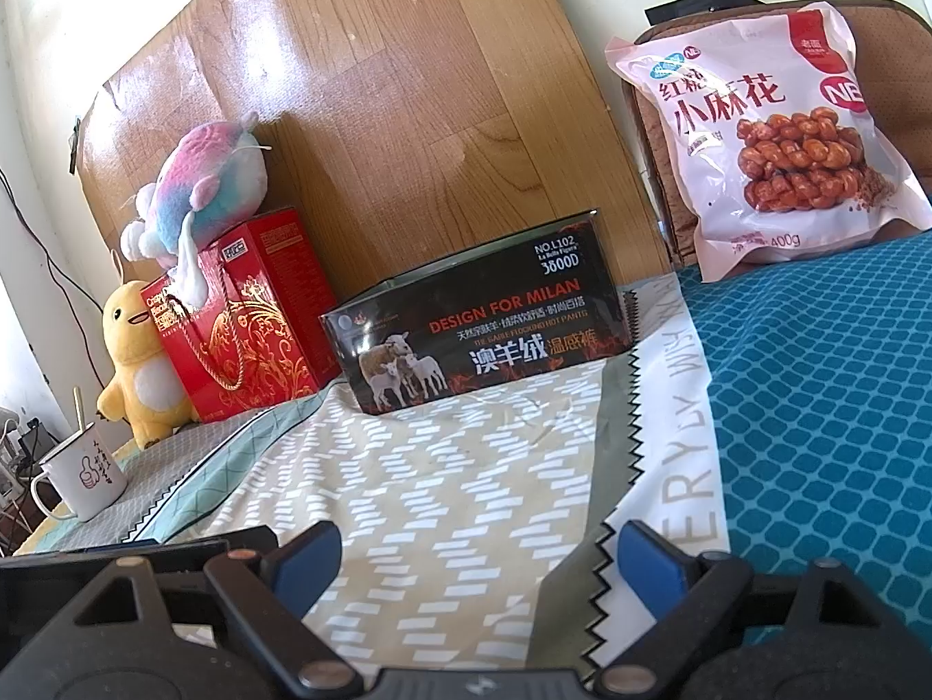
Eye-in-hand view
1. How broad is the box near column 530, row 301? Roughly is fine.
3in.
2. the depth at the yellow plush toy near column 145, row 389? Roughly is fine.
22in.
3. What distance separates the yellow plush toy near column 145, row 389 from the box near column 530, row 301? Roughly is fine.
21in.
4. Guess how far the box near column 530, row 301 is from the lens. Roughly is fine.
12in.
